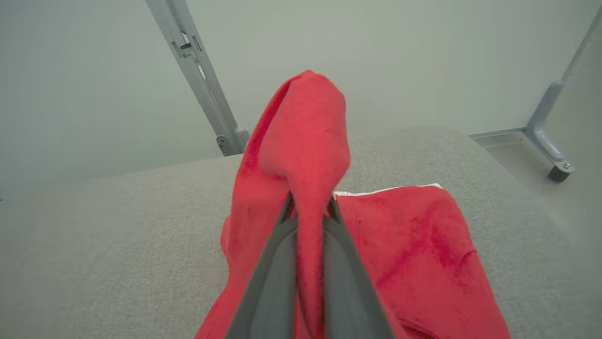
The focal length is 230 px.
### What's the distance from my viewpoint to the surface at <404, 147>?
Roughly 37.4 cm.

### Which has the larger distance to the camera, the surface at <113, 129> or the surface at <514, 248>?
The surface at <113, 129>.

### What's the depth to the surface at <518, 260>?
Roughly 22.9 cm.

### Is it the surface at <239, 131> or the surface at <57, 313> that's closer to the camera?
The surface at <57, 313>.

